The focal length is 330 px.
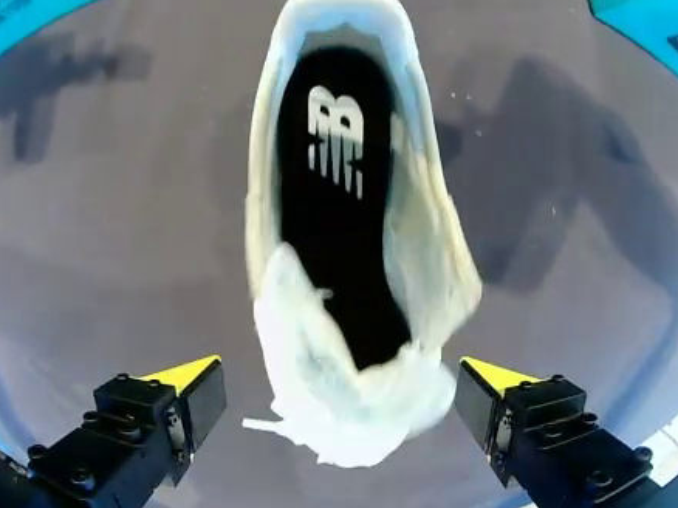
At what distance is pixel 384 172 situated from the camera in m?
0.17

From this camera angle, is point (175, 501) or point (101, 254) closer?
point (101, 254)

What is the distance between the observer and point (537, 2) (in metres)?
0.17

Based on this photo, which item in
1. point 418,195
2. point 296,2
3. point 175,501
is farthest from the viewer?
point 175,501

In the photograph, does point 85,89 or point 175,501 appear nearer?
point 85,89

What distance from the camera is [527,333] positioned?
9.58 inches

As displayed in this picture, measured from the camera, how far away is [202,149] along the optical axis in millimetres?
194

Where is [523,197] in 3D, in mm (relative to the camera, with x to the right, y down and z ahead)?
(138, -42, 214)

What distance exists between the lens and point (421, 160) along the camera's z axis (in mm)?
123

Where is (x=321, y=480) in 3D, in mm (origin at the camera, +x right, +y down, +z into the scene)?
(-19, 231, 274)

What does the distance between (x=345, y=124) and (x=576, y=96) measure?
0.21 m

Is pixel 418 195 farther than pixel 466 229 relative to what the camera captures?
No

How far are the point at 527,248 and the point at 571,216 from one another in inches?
2.14

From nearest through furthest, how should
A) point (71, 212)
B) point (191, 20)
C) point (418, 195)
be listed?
1. point (418, 195)
2. point (191, 20)
3. point (71, 212)

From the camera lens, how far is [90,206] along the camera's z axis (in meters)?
0.20

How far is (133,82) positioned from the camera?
17.7 cm

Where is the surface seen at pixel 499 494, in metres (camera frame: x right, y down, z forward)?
(0.213, 0.326, 0.309)

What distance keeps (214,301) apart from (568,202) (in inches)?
11.31

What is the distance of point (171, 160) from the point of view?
0.638 feet

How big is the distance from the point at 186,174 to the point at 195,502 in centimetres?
37.6

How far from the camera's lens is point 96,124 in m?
0.18

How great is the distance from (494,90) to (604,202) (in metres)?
0.15
